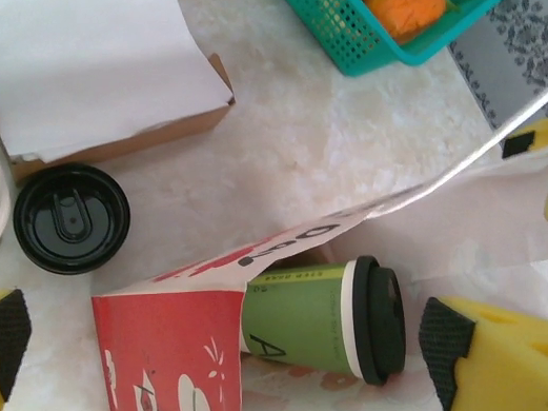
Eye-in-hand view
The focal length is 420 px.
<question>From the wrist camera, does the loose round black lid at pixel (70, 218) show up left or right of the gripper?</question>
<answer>Left.</answer>
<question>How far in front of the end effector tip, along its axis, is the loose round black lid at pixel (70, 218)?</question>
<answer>8.5 in.</answer>
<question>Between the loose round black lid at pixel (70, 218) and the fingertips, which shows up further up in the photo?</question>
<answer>The loose round black lid at pixel (70, 218).</answer>
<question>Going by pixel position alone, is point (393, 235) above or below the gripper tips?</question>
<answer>Above.</answer>
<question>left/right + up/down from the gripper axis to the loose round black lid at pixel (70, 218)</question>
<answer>Left by 5.0 in; down by 4.7 in.</answer>
